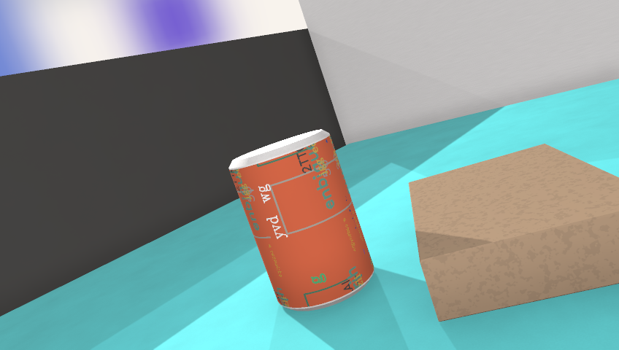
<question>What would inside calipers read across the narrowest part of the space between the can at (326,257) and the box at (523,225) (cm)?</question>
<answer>3.7 cm</answer>
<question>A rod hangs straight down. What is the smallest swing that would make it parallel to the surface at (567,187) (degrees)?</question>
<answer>90 deg</answer>
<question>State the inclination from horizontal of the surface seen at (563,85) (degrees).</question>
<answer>90 deg</answer>
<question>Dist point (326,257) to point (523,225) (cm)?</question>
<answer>11.9 cm</answer>
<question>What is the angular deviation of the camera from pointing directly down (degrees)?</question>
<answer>82 deg</answer>
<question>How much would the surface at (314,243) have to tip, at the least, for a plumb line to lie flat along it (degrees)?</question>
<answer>0 deg</answer>
